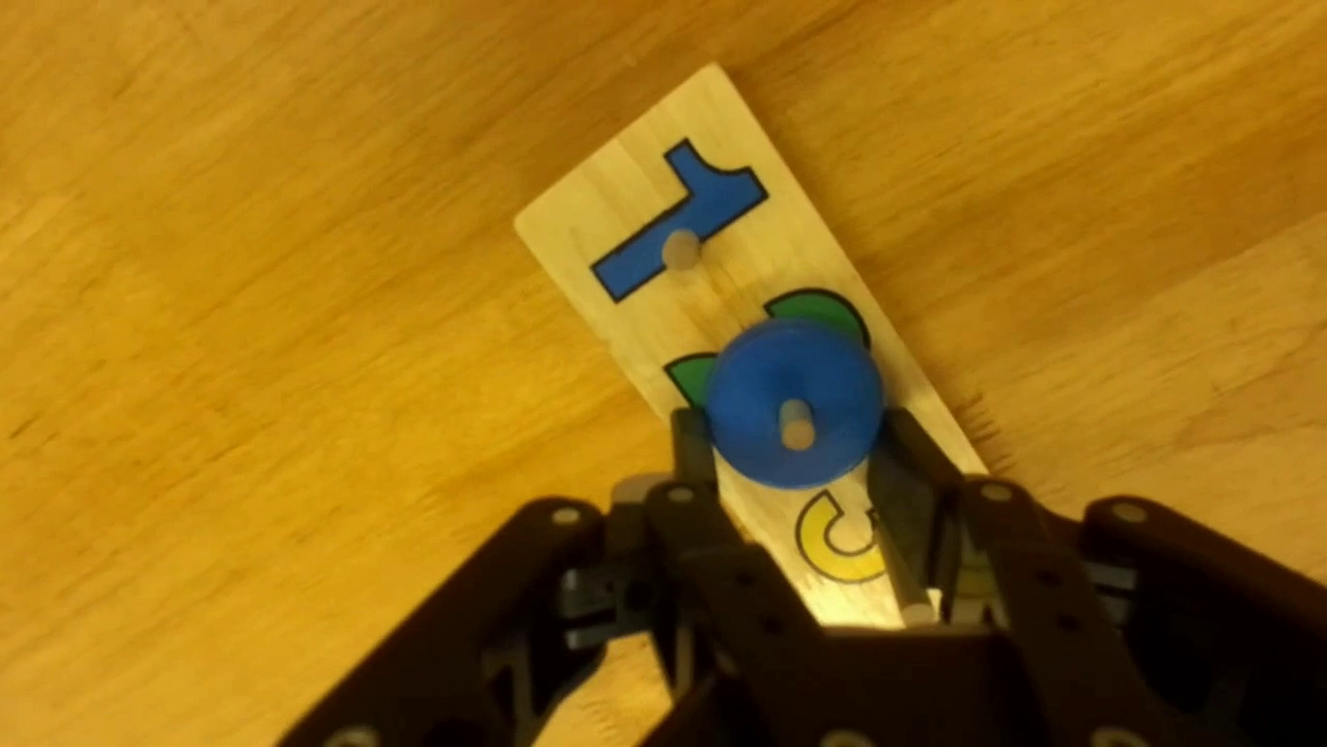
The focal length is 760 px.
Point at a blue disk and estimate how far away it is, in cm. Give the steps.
Position in the image: (790, 359)
Opposite edges: (709, 380), (878, 427)
Span in pixels = √((878 − 709)² + (427 − 380)²) = 175 px
Physical span ≈ 3.7 cm
Depth = focal length × physical span / span in pixels = 760 × 3.7 / 175 = 16.1 cm
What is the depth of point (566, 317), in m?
0.184
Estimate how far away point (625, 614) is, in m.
0.118
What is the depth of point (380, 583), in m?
0.216
